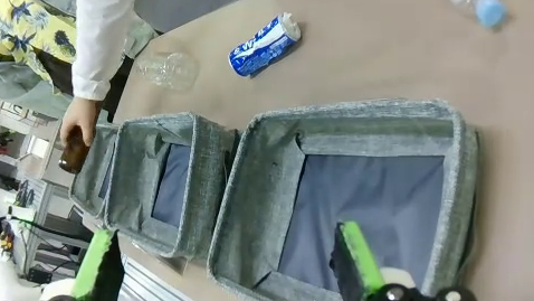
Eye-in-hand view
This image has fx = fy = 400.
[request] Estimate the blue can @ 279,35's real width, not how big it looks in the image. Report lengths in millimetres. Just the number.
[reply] 53
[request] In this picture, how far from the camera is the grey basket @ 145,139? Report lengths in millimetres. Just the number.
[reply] 828
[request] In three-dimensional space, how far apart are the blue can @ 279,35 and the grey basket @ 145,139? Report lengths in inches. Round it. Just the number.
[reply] 15
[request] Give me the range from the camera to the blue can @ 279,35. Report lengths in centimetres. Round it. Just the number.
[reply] 61
